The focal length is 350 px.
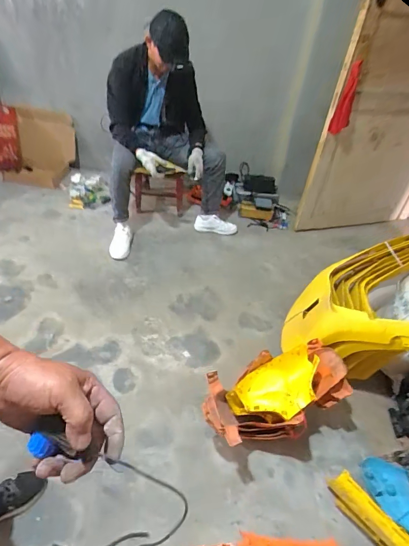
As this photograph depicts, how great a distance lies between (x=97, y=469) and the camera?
1106 millimetres

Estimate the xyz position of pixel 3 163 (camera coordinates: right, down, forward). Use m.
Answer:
(-1.284, -0.698, 2.232)

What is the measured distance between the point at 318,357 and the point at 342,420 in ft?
1.059

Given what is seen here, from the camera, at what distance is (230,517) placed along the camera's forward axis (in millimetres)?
1039

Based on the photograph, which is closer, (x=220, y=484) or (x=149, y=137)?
(x=220, y=484)

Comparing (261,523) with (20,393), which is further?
(261,523)

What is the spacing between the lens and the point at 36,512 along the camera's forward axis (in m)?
0.988

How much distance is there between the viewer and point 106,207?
213.3 cm

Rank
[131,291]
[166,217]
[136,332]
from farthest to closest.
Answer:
[166,217] → [131,291] → [136,332]

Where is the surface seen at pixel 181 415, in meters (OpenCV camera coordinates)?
(-0.081, 0.506, 1.238)

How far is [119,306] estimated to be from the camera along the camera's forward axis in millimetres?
1617

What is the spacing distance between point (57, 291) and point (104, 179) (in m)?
1.013

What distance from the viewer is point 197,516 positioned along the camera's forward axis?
104.0cm

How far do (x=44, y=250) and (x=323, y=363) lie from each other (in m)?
1.480

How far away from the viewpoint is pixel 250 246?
6.693 ft

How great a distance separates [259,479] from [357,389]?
0.524 meters

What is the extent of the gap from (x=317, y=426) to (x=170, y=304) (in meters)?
0.786

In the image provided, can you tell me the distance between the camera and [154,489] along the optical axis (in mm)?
1083

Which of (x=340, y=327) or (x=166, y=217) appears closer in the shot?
(x=340, y=327)

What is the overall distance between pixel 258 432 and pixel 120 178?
1.322 metres

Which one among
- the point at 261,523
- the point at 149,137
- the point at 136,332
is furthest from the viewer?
the point at 149,137

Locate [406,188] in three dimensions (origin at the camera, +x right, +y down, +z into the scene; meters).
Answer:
(1.230, -0.514, 2.122)

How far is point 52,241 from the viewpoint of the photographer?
190.5 cm
